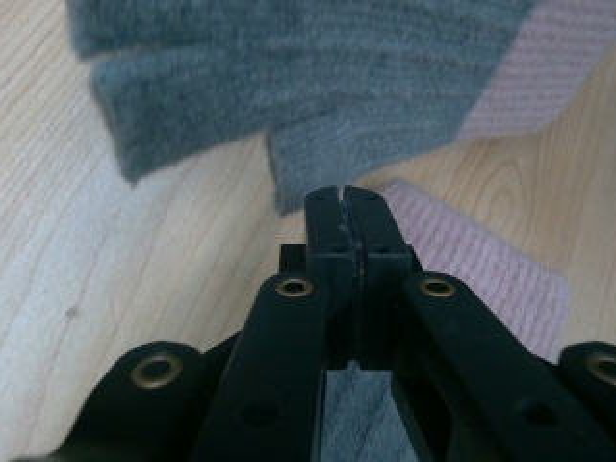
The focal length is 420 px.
What's farther from the viewpoint: the surface at column 536, row 256 or the surface at column 355, row 382?
The surface at column 536, row 256

Tell me the distance from the viewpoint to the surface at column 453, row 170.
0.167 m

Using depth, how far is the surface at column 501, row 170 from the surface at column 303, row 285?
0.130 m

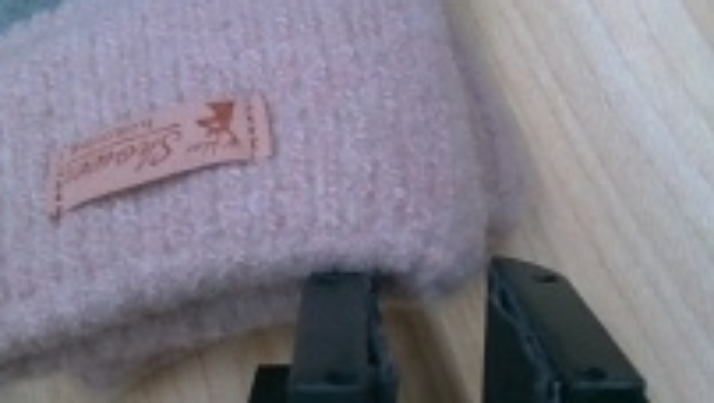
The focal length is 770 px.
What's farther from the viewpoint: the surface at column 432, row 358 or the surface at column 574, row 326?
The surface at column 432, row 358

Tell me the distance from the viewpoint to the surface at column 309, row 86.
0.119 m

Using depth, how far is the surface at column 574, row 326 from the surface at column 454, row 68?
0.046 m

